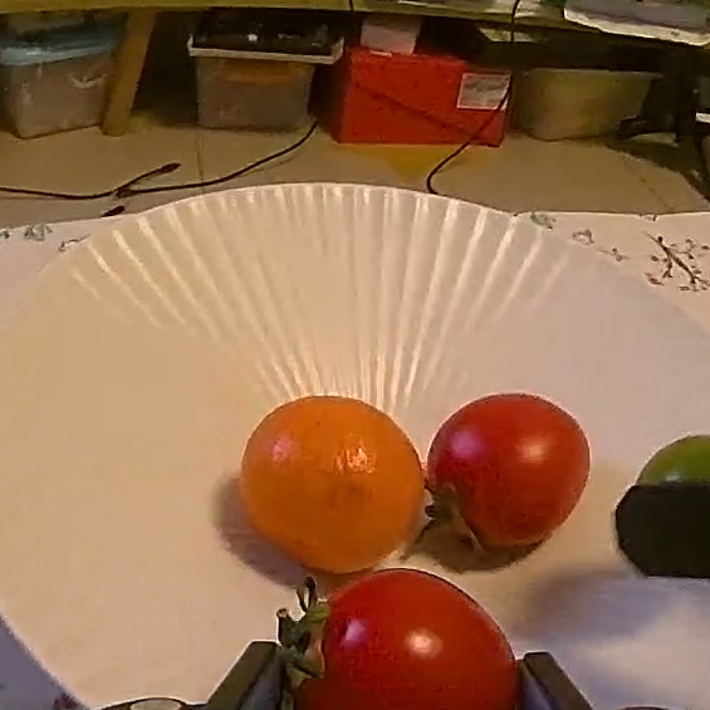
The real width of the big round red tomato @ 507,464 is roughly 3.8 cm.
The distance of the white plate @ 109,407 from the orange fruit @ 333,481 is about 6.5 cm.
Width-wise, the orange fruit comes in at 4.2 cm.
